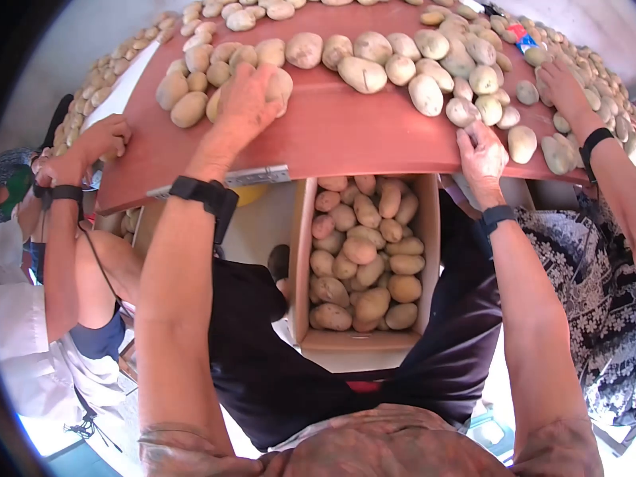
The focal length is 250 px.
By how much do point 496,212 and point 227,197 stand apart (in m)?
0.356

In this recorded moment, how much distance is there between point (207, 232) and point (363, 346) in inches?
15.55

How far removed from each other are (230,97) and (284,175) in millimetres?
136

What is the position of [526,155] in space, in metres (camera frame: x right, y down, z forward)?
(0.338, -0.146, 0.278)

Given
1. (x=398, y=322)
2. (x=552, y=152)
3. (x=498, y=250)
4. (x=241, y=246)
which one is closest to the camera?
(x=498, y=250)

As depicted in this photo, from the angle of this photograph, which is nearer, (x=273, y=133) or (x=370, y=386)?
(x=273, y=133)

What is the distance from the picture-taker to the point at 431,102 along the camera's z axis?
0.301m

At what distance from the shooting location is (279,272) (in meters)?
0.644

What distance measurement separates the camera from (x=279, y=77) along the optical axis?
0.296 m

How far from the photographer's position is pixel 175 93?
29.8 cm

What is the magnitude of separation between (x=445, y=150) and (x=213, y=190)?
0.322 m

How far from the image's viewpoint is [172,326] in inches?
7.40

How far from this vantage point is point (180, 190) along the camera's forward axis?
0.213 m

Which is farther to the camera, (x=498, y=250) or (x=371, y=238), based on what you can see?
(x=371, y=238)

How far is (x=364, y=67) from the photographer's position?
29.9 cm

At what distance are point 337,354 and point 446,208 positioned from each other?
0.441 m

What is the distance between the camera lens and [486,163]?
0.279 m

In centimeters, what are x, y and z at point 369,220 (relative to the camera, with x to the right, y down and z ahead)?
(11.2, -4.0, 53.0)

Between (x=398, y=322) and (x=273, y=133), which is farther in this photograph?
(x=398, y=322)

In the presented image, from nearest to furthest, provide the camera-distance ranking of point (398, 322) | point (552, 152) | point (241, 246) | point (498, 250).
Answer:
1. point (498, 250)
2. point (552, 152)
3. point (398, 322)
4. point (241, 246)

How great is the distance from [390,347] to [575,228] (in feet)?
1.533

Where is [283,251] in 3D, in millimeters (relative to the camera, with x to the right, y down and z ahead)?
(-94, 34, 664)

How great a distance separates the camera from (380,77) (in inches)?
12.25
